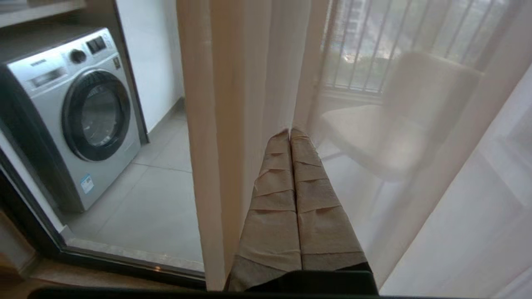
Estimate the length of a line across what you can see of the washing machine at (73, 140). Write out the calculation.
True size ≈ 88.1 cm
Edge pixels: (46, 29), (89, 206)
Apparent size = sqrt((89 - 46)^2 + (206 - 29)^2) = 182 px
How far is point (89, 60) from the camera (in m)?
1.24
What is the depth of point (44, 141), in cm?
112.8
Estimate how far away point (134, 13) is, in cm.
154.6
